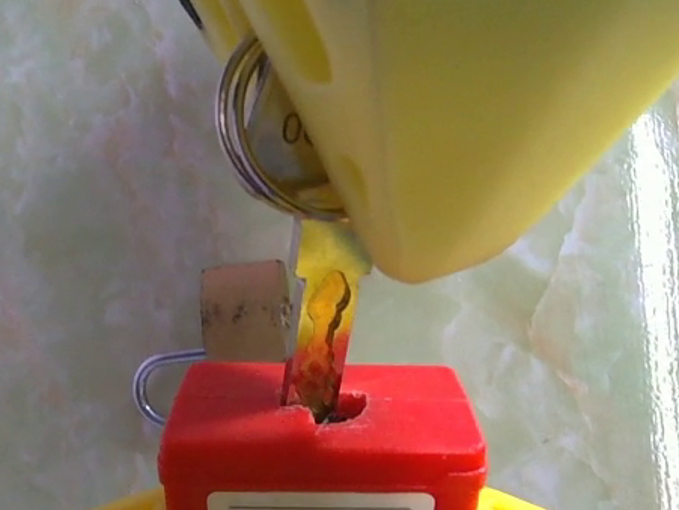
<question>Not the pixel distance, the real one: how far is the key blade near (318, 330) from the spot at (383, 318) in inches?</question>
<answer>8.0</answer>
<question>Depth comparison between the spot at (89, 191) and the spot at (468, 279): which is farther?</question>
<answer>spot at (89, 191)</answer>
